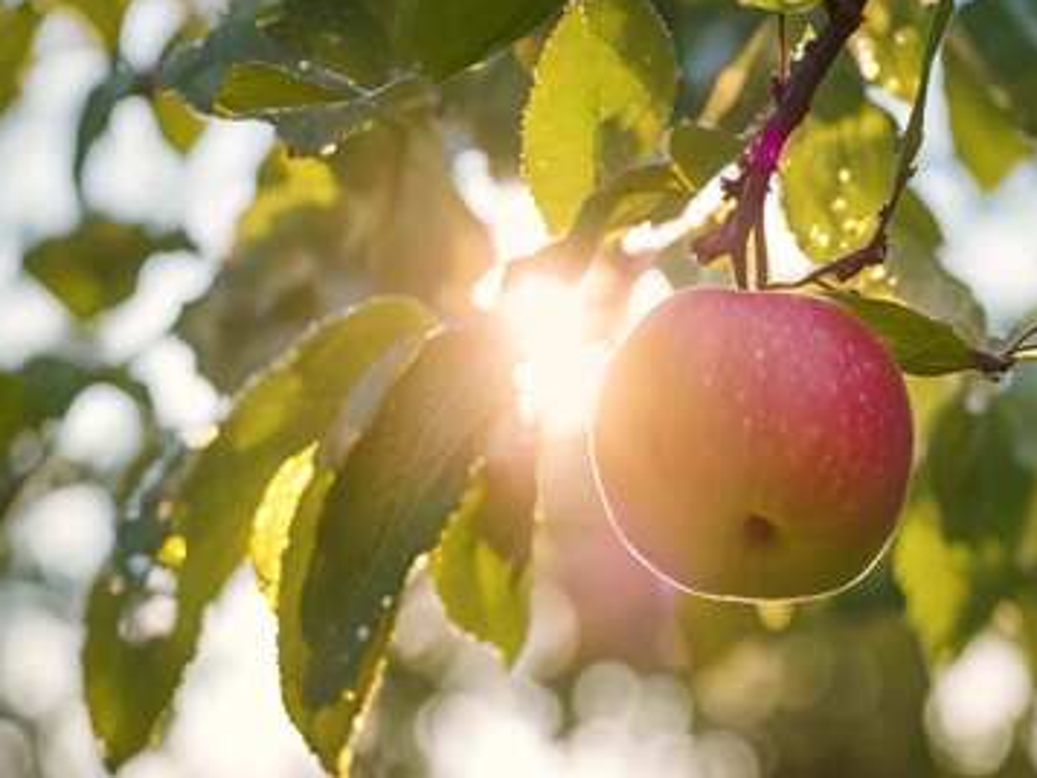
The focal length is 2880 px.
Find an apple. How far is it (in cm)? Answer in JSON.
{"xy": [753, 445], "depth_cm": 57.4}
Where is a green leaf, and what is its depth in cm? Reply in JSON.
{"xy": [219, 515], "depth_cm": 65.9}
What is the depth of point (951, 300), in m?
0.669
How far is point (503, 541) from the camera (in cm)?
66.9
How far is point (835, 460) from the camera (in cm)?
57.9
